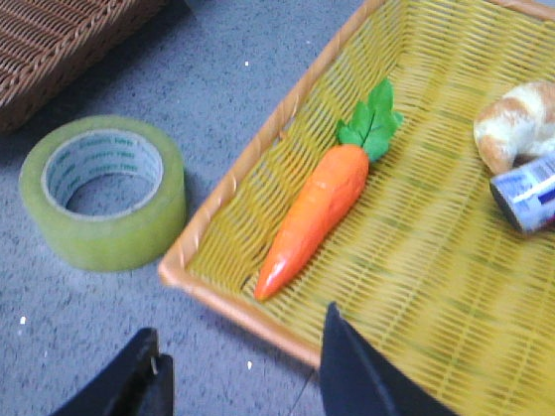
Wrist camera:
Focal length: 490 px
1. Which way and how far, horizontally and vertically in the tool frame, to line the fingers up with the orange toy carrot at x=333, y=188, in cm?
right 6.5, down 2.4
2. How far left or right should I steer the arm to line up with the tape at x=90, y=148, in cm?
left 11.3
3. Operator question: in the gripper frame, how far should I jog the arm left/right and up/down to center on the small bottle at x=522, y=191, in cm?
right 19.4, down 2.5
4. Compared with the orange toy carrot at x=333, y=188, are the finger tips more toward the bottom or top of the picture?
bottom
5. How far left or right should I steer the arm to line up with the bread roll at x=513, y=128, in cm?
right 20.7
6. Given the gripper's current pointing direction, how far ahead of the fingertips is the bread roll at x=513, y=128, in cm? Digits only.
28.1
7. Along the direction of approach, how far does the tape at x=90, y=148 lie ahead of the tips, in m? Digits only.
0.268
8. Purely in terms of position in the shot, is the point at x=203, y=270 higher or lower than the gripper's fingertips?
higher
